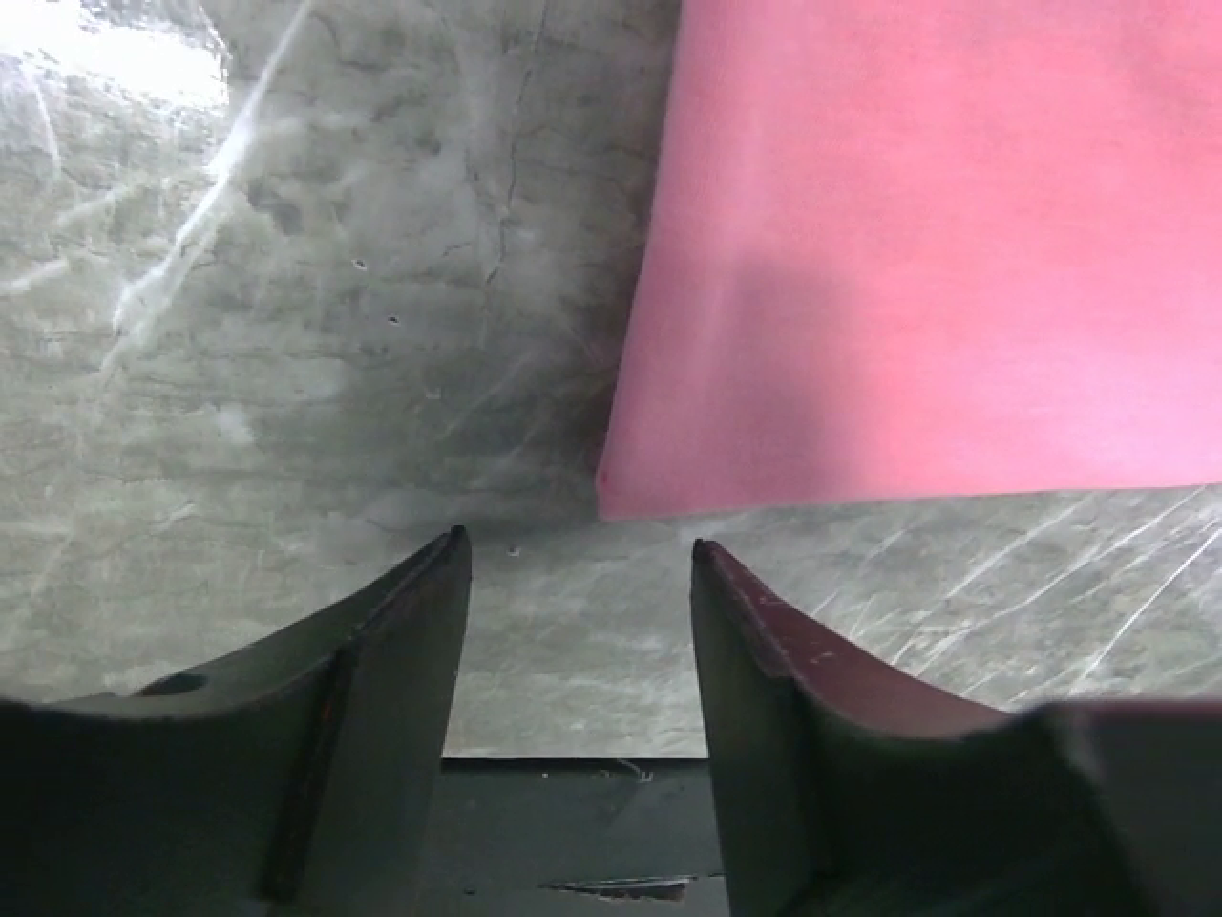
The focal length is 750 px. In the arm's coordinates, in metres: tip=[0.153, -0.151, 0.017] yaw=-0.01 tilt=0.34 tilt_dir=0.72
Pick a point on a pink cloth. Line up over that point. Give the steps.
Pink cloth: pixel (930, 276)
Spot straight below the gripper: (567, 514)
Error right in the picture ≈ 0.065 m
Error up in the picture ≈ 0.052 m
Picture right, in the arm's axes = (cos(yaw), sin(yaw)) = (cos(-0.01), sin(-0.01)) = (1.000, -0.010)
Picture up, in the arm's axes = (-sin(yaw), cos(yaw)) = (0.010, 1.000)
Move = error right · picture right + error up · picture up = 0.065 · (1.000, -0.010) + 0.052 · (0.010, 1.000) = (0.066, 0.051) m
Goal = tip + move = (0.153, -0.151) + (0.066, 0.051) = (0.219, -0.100) m
Distance to move = √(0.066² + 0.051²) = 0.083 m
Already lined up (within 0.02 m)? 0.083 ≥ 0.02, so no
